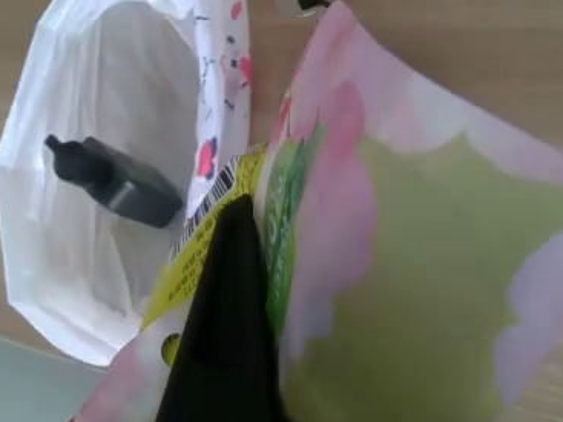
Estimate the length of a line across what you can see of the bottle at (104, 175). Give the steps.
Actual size: about 12.5 cm
Edges: (47, 147), (176, 211)
Apparent size = sqrt((176 - 47)^2 + (211 - 147)^2) = 144 px
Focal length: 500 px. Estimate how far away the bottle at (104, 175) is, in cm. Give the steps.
Depth = focal length * actual size / apparent size = 500 * 12.5 / 144 = 43.4 cm
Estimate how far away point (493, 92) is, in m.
0.391
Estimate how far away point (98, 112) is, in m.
0.466
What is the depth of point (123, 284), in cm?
47.1
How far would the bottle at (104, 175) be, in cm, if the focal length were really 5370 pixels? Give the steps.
Depth = focal length * actual size / apparent size = 5370 * 12.5 / 144 = 466.1 cm
